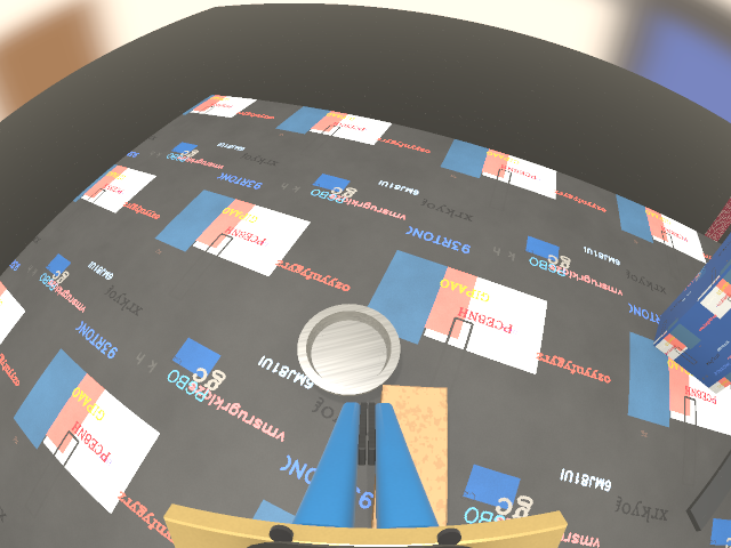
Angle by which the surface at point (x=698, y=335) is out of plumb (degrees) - 0°
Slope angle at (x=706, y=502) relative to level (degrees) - 1°
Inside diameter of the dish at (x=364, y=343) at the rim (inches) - 2 inches
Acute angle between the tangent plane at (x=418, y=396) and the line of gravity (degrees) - 90°
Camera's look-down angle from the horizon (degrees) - 51°
